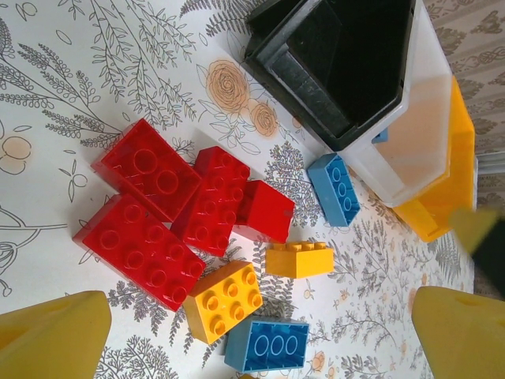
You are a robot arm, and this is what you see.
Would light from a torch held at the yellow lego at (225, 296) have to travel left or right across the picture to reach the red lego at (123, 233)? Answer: Left.
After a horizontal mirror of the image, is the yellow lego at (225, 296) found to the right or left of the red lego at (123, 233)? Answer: Left.
